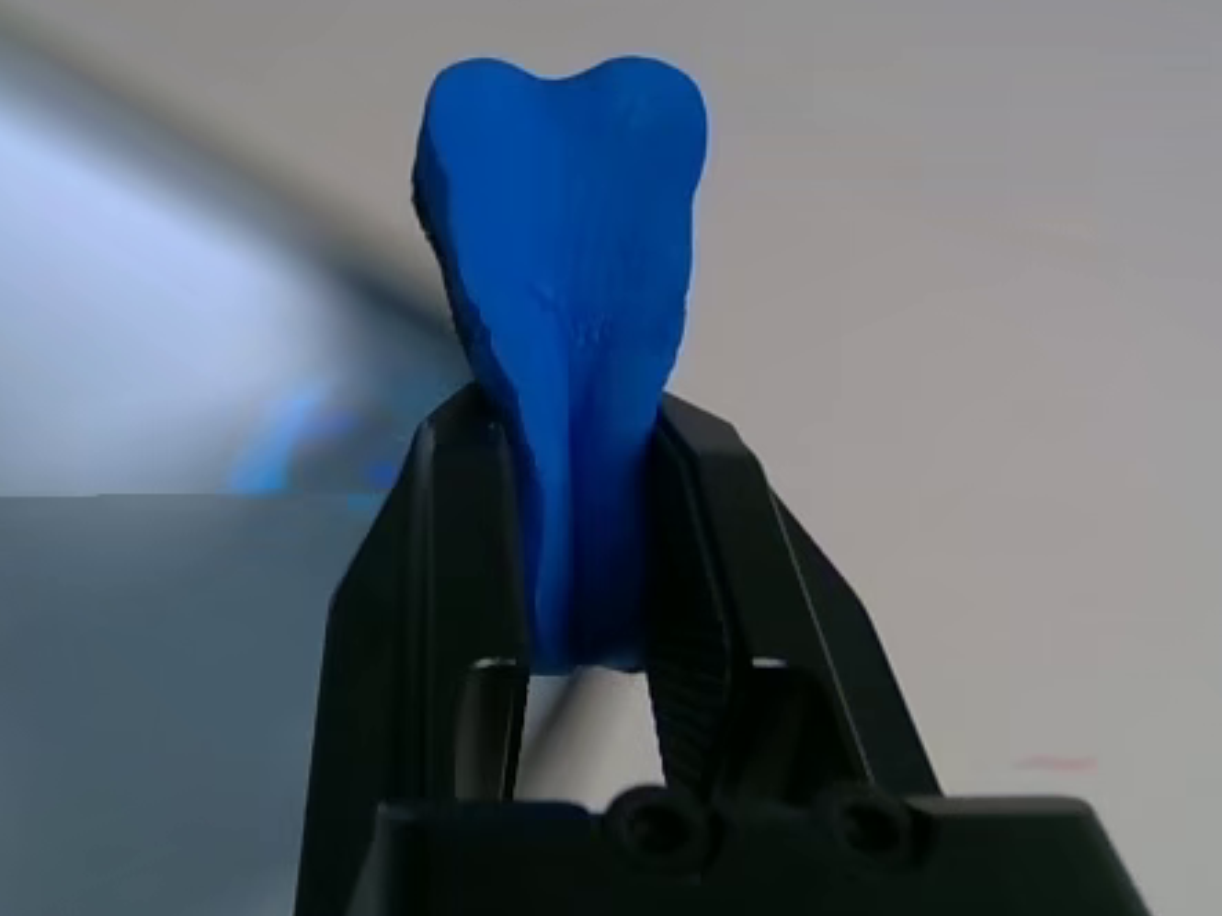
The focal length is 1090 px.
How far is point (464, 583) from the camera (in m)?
0.089
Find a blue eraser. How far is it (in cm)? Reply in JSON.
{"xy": [553, 183], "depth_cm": 12.2}
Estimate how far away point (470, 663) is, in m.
0.082
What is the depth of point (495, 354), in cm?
11.7
